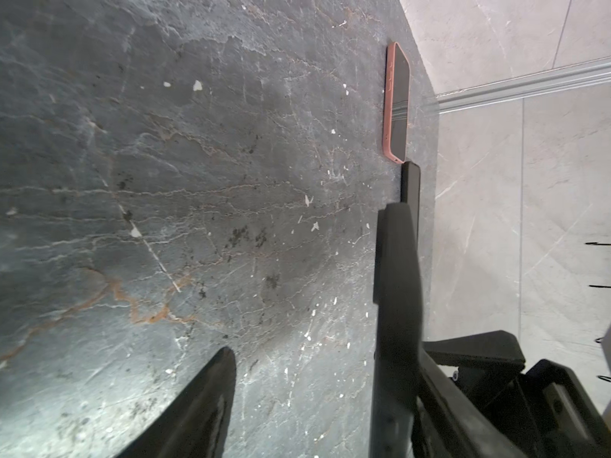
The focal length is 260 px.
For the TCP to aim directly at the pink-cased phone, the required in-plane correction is 10.9 cm to the right and 6.1 cm up.
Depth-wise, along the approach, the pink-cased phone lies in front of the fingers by 33.2 cm.
